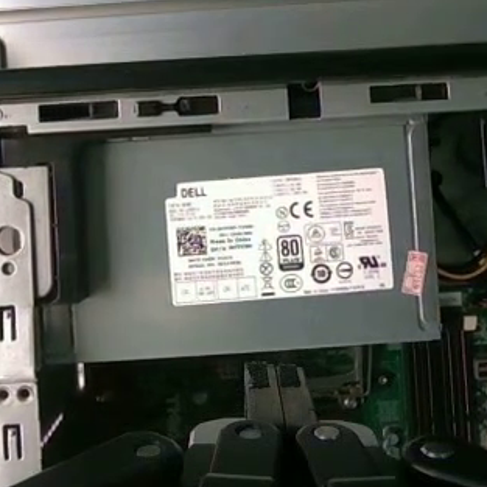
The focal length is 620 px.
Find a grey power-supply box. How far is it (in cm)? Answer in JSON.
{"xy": [259, 238], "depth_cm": 21.5}
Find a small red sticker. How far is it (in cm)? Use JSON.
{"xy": [414, 274], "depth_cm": 21.5}
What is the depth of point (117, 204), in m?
0.214
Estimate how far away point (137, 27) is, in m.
0.378
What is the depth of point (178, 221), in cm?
21.4
